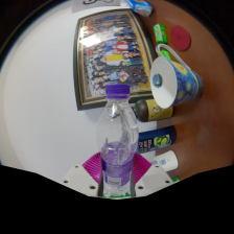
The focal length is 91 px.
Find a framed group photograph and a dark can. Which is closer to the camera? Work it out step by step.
Framed group photograph: pixel (113, 54), depth ≈ 30.0 cm
Dark can: pixel (157, 109), depth ≈ 24.4 cm
Compare the depths: 24.4 < 30.0
Closer to the camera: dark can
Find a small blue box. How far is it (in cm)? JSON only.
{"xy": [159, 137], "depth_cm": 25.5}
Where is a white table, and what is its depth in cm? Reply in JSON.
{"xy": [42, 126], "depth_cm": 41.7}
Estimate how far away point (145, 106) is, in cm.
25.0
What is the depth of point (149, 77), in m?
0.307
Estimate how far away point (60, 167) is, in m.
0.480
